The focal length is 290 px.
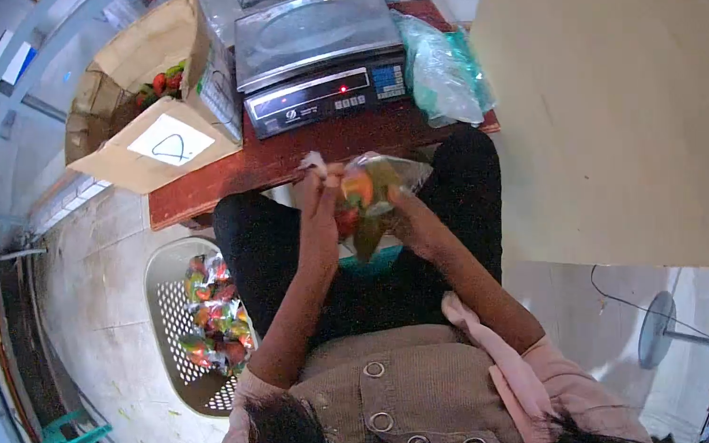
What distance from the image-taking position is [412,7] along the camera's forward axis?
23.10 inches

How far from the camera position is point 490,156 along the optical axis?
0.50m

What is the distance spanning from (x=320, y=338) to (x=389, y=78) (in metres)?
0.49

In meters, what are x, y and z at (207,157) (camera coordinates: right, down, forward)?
(-0.336, -0.150, 0.595)

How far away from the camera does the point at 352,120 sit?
1.867ft

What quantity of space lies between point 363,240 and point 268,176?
29.2cm

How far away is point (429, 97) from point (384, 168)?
0.889 feet

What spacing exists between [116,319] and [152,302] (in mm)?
828

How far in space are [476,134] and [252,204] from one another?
1.518 ft

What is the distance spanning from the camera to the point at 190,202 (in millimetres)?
608

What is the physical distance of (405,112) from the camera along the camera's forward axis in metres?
0.56

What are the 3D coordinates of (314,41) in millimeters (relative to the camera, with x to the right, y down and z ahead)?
(-85, -373, 516)

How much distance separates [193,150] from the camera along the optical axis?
1.648 feet

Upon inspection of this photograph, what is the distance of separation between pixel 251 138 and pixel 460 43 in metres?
0.54

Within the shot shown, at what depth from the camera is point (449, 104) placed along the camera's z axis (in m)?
0.55

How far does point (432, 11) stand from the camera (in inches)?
23.47

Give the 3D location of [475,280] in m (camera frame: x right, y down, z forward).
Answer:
(0.164, 0.079, 0.366)

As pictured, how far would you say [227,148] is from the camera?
576 millimetres
